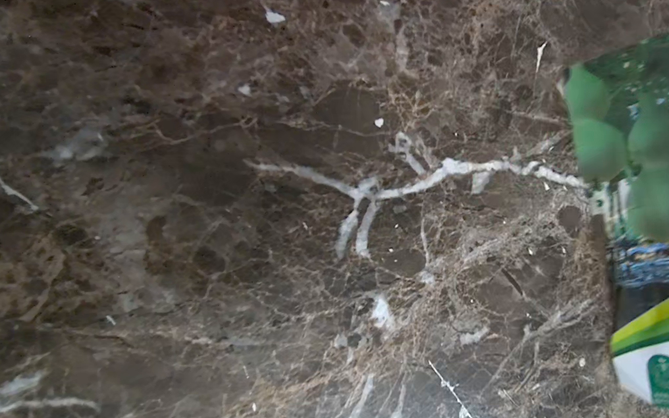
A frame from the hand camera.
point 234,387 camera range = 171 millimetres.
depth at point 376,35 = 197 millimetres.
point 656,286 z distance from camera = 198 millimetres.
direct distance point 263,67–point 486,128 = 104 millimetres.
